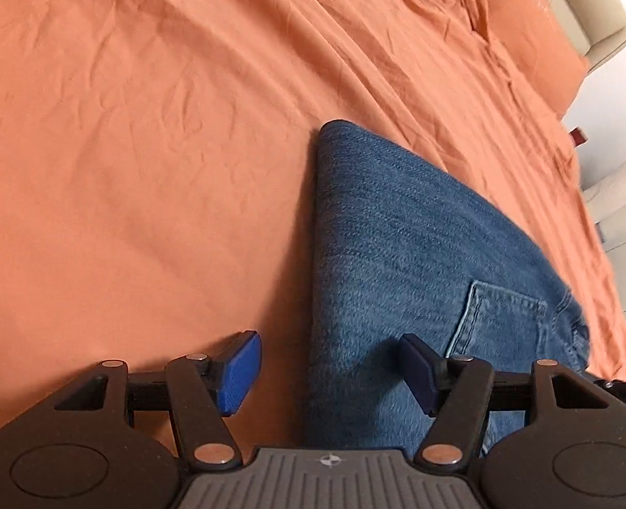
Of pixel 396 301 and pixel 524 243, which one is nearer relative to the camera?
pixel 396 301

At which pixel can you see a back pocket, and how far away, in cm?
[499,323], 19.9 cm

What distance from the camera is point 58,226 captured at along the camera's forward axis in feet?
0.352

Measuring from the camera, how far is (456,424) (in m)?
0.069

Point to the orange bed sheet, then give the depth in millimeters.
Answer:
[120,110], 134 millimeters

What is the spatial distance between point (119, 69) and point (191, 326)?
0.367 ft

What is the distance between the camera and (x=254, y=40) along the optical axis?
7.91 inches

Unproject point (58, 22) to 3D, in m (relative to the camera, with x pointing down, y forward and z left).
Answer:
(-0.102, 0.122, 0.115)

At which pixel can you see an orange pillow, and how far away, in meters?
[525, 11], 0.817 meters

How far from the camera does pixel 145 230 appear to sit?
12.8cm

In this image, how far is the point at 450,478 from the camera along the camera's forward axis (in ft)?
0.175

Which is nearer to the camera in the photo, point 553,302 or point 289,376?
point 289,376

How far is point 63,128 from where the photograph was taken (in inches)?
4.59

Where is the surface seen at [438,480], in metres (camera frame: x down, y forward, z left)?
(0.037, 0.053, -0.020)

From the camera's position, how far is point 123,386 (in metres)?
0.082

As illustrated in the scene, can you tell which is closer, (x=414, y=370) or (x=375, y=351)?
(x=414, y=370)

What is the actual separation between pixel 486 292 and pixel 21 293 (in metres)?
0.210

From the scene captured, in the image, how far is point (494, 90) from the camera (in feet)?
1.900

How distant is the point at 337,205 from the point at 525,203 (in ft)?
1.208

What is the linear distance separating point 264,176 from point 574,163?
1212 millimetres
